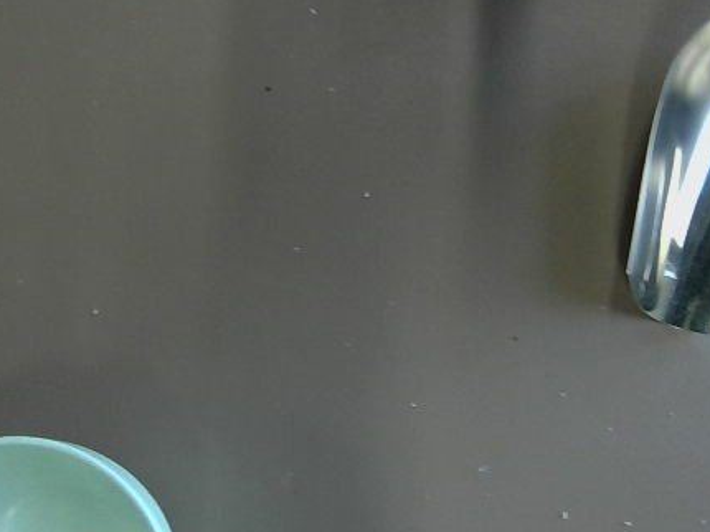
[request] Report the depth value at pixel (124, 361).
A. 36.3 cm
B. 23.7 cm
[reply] A
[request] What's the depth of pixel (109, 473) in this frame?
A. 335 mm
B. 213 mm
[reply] A
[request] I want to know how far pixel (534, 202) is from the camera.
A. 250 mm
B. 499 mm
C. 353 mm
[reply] C
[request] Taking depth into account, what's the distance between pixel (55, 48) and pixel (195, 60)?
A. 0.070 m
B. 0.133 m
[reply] A
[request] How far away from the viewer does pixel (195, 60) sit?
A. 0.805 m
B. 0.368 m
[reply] B
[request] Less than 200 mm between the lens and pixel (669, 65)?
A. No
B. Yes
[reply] A
